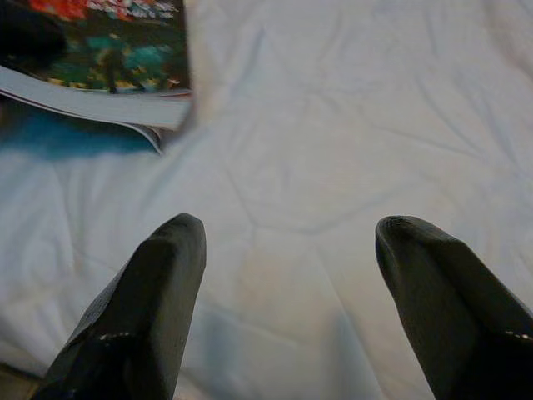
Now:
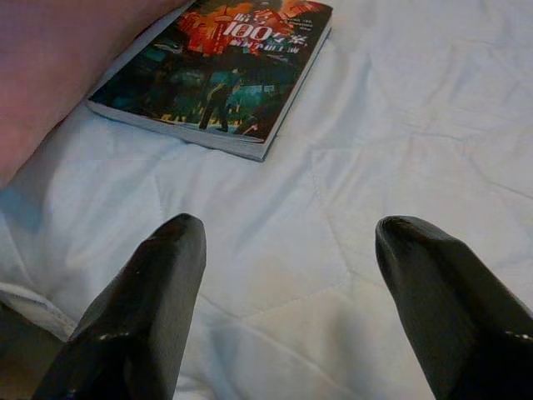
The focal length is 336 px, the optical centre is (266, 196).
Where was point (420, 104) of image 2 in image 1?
[311, 63]
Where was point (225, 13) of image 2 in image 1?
out of view
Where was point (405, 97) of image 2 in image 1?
[297, 57]
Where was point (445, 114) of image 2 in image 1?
[334, 70]
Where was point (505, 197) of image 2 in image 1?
[388, 138]
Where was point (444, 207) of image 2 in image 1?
[335, 151]
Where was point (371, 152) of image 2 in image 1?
[265, 109]
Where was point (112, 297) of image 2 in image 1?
on the gripper
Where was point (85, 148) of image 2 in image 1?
out of view
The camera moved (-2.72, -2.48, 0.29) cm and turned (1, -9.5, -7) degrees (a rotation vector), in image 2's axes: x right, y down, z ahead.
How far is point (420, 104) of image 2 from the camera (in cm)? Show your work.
Match in image 1: (311, 63)
Lens distortion: small
Corrected for the turn = (311, 63) rotated by (-1, 9.5, 7) degrees = (385, 75)
Shift in x = 385 - 420 = -35 px
Pixels from centre = 385 - 266 = 119 px
Depth = (focal length · move right - pixels from centre · move ahead) / shift = (336 · (-2.72) - 119 · 0.29) / (-35) = (-913.92 - 34.51) / (-35) = -948.43 / (-35) = 27.1 cm
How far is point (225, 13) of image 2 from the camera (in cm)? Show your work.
Match in image 1: out of view, so can't triangulate
Estimated depth ≈ 32.6 cm
